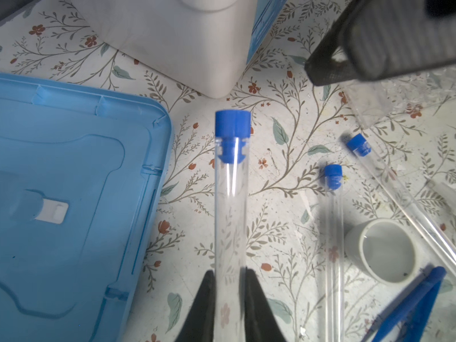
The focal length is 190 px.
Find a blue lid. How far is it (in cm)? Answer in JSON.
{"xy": [358, 145], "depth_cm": 19.4}
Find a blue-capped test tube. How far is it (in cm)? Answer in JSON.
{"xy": [334, 284], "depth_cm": 17.0}
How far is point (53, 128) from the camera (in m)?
0.207
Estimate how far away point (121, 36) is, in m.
0.201
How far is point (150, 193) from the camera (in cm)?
18.6
